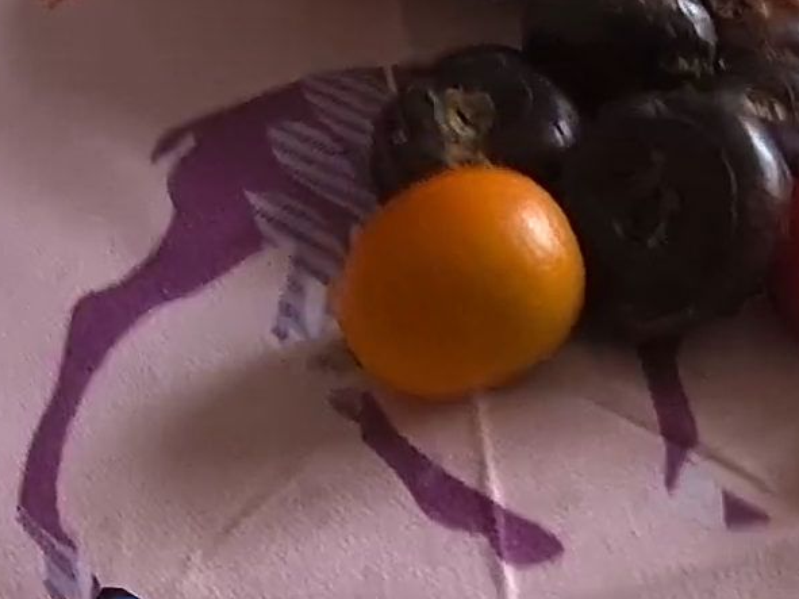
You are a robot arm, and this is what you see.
Set the gripper width for the smooth orange fruit seen at <456, 291>: how wide is it?
39 mm
How far do you reckon the smooth orange fruit seen at <456, 291> is from the dark round fruit seen at <675, 187>?
42 mm
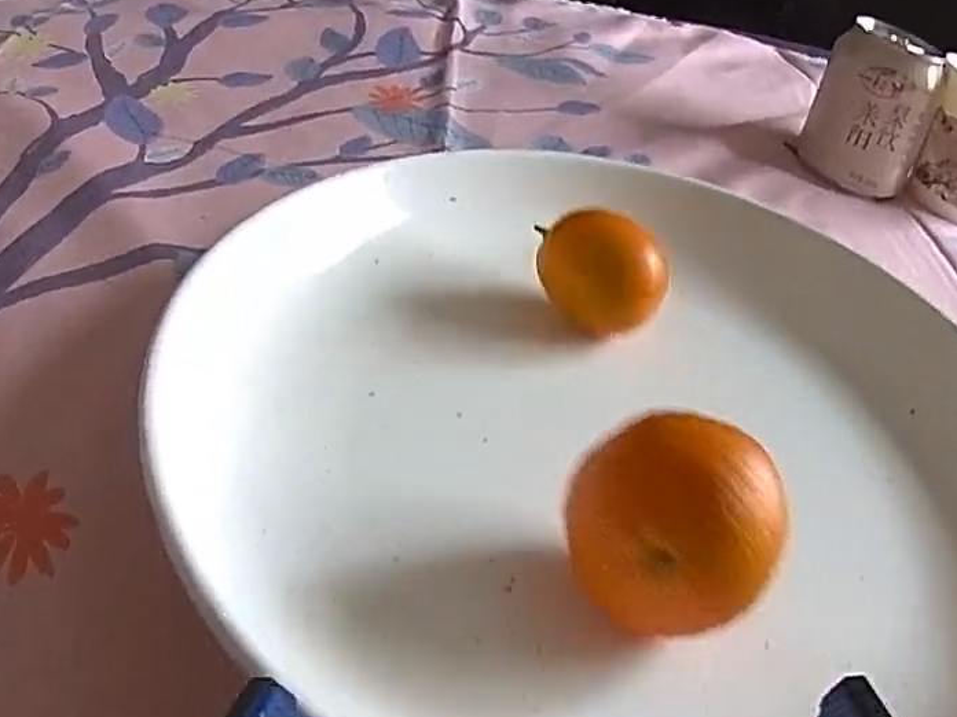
How far do you reckon the smooth orange fruit seen at <677, 511> is from the white plate seen at <371, 407>?
97 mm
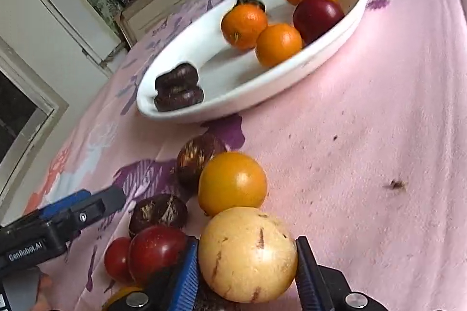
How far do you reckon the white plate seen at <234, 72> is from the orange seen at <234, 179>?
150 mm
